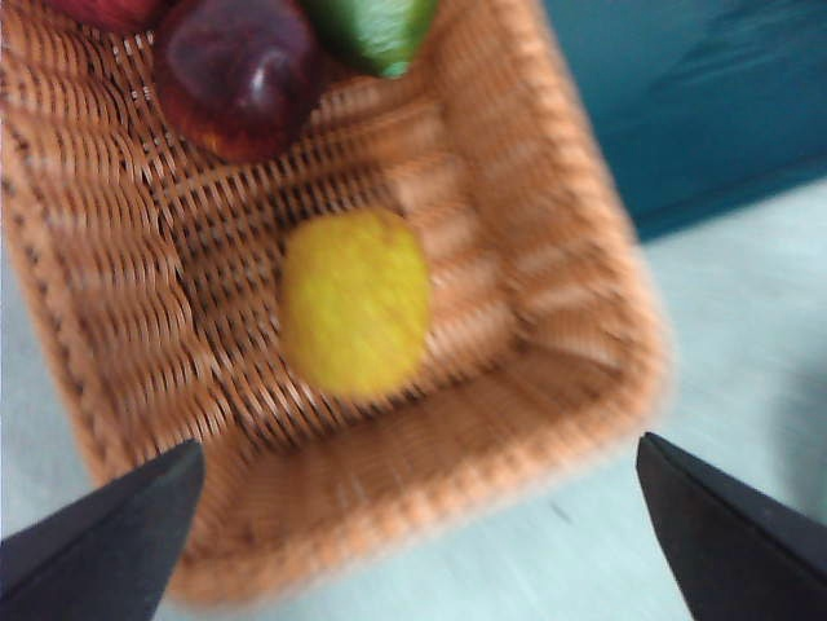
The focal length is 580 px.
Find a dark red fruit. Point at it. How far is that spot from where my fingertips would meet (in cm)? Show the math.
Where the fingertips would meet: pixel (428, 452), depth ≈ 12.3 cm
Dark red fruit: pixel (239, 64), depth ≈ 20.2 cm
Forward = object depth − fingertip depth = 20.2 − 12.3 = 7.9 cm
Right of the fingertips ≈ -6.4 cm
Down from the fingertips ≈ -11.4 cm
Straight-line distance = √(forward² + right² + down²) = √(7.9² + (-6.4)² + (-11.4)²) = 15.3 cm
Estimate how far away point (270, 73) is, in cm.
20.7
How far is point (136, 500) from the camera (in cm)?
9.8
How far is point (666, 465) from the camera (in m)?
0.11
